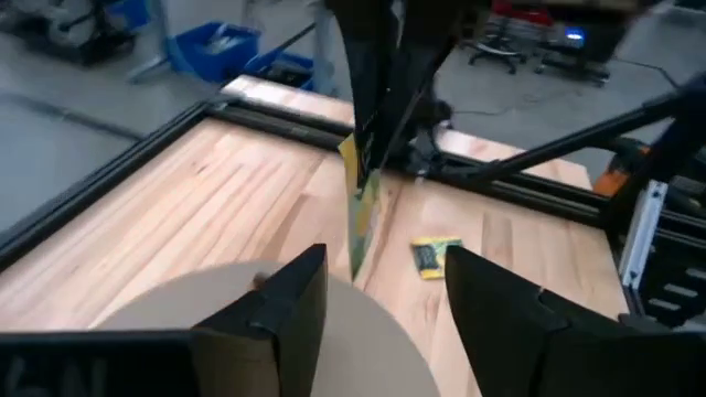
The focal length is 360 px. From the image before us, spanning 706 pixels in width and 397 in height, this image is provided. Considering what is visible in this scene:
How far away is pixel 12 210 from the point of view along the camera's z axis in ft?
5.066

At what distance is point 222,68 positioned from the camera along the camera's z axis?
95.03 inches

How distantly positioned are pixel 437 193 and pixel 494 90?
2826 mm

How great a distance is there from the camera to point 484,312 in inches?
3.15

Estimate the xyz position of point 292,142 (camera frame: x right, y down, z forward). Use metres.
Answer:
(-0.114, -0.107, 0.649)

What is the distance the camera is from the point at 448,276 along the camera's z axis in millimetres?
103

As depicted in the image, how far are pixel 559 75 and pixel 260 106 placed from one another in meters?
3.735

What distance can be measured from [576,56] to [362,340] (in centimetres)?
407.6

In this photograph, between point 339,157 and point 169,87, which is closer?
point 339,157

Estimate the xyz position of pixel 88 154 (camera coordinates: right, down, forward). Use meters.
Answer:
(-1.406, -0.247, 1.861)

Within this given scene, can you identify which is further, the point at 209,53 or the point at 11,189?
the point at 209,53

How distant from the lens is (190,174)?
1.819 feet

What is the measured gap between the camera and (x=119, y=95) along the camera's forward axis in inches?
90.68

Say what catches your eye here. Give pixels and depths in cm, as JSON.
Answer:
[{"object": "hanging packet", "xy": [359, 215], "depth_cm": 15.8}]

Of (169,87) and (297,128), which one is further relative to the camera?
(169,87)

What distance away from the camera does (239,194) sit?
534 mm

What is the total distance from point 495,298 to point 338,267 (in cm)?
39.3

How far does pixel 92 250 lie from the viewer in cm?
43.3
